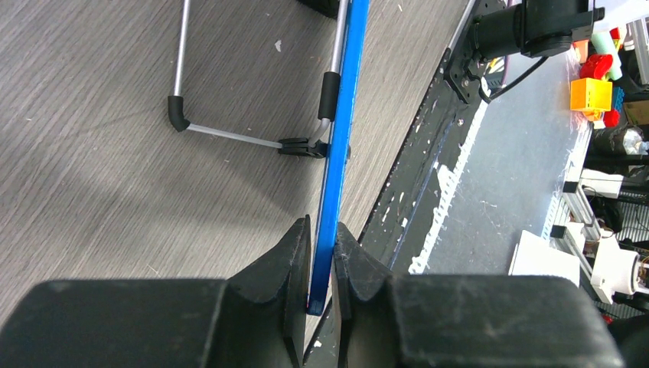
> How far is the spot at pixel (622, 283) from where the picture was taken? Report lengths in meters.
That's 0.841 meters.
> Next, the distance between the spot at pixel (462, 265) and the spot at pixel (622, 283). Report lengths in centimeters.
It's about 65.6 centimeters.
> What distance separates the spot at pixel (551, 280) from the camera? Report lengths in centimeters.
Estimated at 3.4 centimeters.
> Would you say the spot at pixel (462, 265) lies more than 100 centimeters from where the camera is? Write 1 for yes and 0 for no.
0
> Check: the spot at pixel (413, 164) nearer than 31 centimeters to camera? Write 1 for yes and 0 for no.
0
